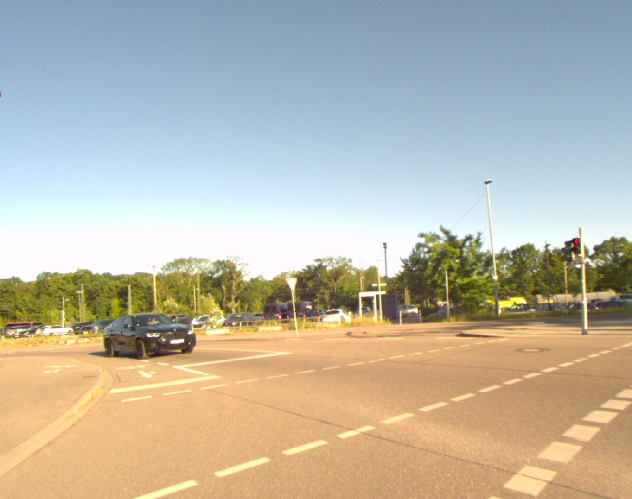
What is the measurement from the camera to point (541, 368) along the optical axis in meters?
8.26

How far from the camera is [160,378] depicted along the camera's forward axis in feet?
35.6

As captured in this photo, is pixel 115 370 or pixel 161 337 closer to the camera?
pixel 115 370

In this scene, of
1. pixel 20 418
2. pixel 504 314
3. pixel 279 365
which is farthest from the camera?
pixel 504 314

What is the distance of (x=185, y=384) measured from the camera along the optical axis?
9566mm

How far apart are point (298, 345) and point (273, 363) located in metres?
5.81

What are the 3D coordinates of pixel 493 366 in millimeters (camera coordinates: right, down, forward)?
(3954, 2575, 8799)

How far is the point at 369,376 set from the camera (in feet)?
28.3

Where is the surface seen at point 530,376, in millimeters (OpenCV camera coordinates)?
(4056, 2385, 7411)

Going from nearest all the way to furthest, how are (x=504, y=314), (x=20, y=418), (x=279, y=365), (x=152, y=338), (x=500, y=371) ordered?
(x=20, y=418)
(x=500, y=371)
(x=279, y=365)
(x=152, y=338)
(x=504, y=314)

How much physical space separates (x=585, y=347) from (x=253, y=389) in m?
8.88

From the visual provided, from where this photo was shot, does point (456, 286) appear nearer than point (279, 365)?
No

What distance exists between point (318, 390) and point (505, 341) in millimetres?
8521

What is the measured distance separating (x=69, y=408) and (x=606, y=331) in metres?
16.2

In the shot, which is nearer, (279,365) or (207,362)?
(279,365)

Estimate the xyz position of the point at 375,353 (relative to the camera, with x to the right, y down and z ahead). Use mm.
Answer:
(1879, 3204, 12570)

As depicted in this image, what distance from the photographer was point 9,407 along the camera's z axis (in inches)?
300

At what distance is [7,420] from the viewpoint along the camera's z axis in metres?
6.72

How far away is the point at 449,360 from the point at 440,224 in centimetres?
2319

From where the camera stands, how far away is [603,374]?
23.8 feet

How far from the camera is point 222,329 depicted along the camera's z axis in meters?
30.8

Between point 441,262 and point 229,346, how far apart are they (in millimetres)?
16956

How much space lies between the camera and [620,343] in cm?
1108
